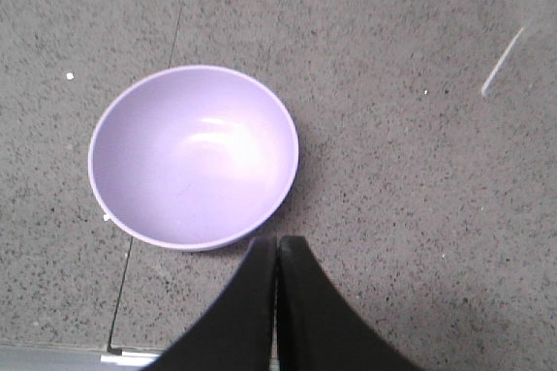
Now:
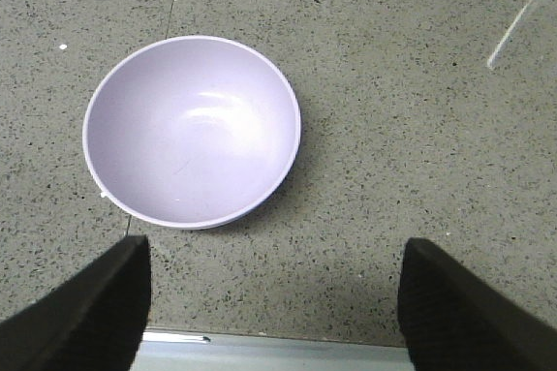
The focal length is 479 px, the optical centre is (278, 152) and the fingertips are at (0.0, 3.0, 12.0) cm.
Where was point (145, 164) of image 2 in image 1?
[148, 187]
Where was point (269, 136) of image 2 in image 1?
[268, 160]
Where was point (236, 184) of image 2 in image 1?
[236, 207]
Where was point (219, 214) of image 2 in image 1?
[219, 236]
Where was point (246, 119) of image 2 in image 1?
[246, 144]
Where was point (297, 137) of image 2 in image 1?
[295, 161]
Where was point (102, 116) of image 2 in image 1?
[106, 142]
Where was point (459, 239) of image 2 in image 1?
[455, 261]
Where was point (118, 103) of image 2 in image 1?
[122, 129]
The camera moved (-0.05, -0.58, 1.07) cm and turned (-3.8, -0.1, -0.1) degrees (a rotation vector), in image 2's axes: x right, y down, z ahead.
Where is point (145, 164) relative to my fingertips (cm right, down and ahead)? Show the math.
In image 1: (148, 187)
Lens distortion: small
Without the rotation = (148, 187) rotated by (3.8, 0.1, 0.1) degrees = (149, 155)
Disparity in y = 155 - 164 = -9 px, too small to triangulate
Estimated depth ~ 32.9 cm
Right of the camera = (x - centre x) * depth / focal length = (145 - 278) * 32.9 / 479 = -9.1 cm
Down from the camera = (y - centre y) * depth / focal length = (164 - 152) * 32.9 / 479 = 0.8 cm
From the fingertips = (right, down, depth) - fingertips = (-9.1, 0.8, 32.9) - (0.0, 3.0, 12.0) = (-9.1, -2.2, 20.9) cm
If I closed now, would that point be between the fingertips? no
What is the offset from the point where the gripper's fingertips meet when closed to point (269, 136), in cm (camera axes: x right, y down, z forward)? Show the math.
In image 1: (268, 160)
Lens distortion: small
Without the rotation = (268, 160) rotated by (3.8, 0.1, 0.1) degrees = (269, 128)
Disparity in y = 128 - 136 = -8 px, too small to triangulate
Estimated depth ~ 32.8 cm
Right of the camera = (x - centre x) * depth / focal length = (269 - 278) * 32.8 / 479 = -0.6 cm
Down from the camera = (y - centre y) * depth / focal length = (136 - 152) * 32.8 / 479 = -1.1 cm
From the fingertips = (right, down, depth) - fingertips = (-0.6, -1.1, 32.8) - (0.0, 3.0, 12.0) = (-0.6, -4.1, 20.8) cm
If I closed now, would that point be between the fingertips? no
